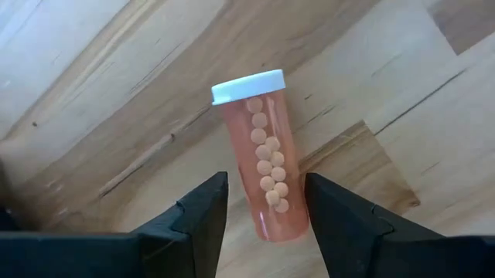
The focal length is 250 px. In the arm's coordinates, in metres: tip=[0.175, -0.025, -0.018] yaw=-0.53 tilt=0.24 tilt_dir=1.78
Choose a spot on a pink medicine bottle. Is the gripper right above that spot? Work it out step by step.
Pink medicine bottle: pixel (266, 161)
Where the gripper would land: (272, 184)
Error right in the image: about -0.001 m
Error up in the image: about 0.013 m
Image right, in the arm's axes = (cos(yaw), sin(yaw)) = (cos(-0.53), sin(-0.53)) = (0.863, -0.506)
Image up, in the arm's axes = (-sin(yaw), cos(yaw)) = (0.506, 0.863)
Move = error right * image right + error up * image up = -0.001 * (0.863, -0.506) + 0.013 * (0.506, 0.863) = (0.006, 0.012) m
Goal = tip + move = (0.175, -0.025) + (0.006, 0.012) = (0.181, -0.013) m
Length of the move = sqrt(0.006^2 + 0.012^2) = 0.013 m
Lined up (within 0.02 m)? 0.013 < 0.02, so yes
